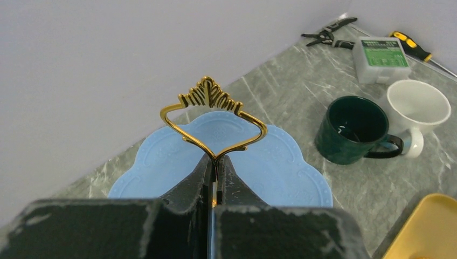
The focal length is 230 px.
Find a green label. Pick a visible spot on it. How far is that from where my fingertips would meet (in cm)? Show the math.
Where the fingertips would meet: pixel (218, 158), depth ≈ 14.9 cm
Green label: pixel (383, 50), depth ≈ 48.2 cm
Forward = object depth - fingertip depth = 48.2 - 14.9 = 33.3 cm
Right of the fingertips ≈ 33.2 cm
Down from the fingertips ≈ -18.5 cm
Straight-line distance = √(forward² + right² + down²) = √(33.3² + 33.2² + (-18.5)²) = 50.5 cm
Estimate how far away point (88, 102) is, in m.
0.341
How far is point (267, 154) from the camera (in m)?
0.189
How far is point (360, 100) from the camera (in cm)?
36.8
